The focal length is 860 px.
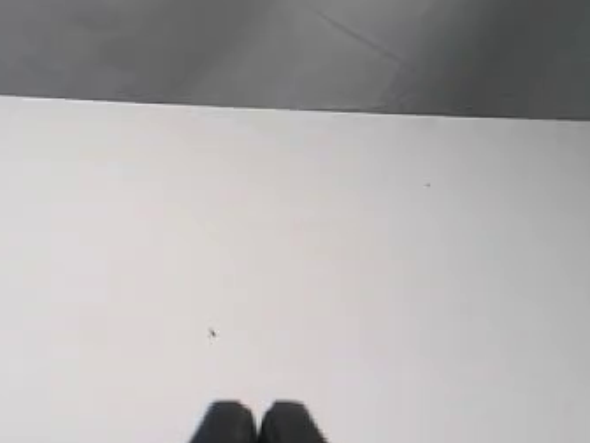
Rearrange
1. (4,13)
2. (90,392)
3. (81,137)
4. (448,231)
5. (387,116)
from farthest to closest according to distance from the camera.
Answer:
(4,13), (387,116), (81,137), (448,231), (90,392)

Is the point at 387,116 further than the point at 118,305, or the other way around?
the point at 387,116

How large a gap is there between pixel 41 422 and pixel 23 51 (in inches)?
24.64

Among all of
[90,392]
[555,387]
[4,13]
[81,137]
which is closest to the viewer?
[90,392]

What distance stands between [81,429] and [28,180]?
9.14 inches

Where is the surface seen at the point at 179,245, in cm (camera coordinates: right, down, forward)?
(-6.5, 1.3, 48.5)

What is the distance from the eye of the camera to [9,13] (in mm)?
873

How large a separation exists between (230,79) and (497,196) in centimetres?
43.0

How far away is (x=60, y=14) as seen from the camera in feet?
2.884

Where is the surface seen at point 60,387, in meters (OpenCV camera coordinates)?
(-0.103, 0.073, 0.374)

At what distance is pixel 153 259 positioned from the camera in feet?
1.542

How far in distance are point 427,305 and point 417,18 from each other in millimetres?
500

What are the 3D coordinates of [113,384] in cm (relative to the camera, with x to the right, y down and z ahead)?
(-8.1, 7.2, 37.8)

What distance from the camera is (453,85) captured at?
0.923m

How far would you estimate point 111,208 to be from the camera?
1.693 ft

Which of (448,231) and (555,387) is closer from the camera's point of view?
(555,387)

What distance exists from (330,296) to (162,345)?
0.096 meters

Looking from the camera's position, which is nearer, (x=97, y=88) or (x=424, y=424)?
(x=424, y=424)

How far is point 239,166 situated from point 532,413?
268 millimetres

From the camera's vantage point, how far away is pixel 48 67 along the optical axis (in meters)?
0.907

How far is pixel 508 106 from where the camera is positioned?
3.059ft

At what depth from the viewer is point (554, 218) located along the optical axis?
21.56 inches

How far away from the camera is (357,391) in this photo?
390mm
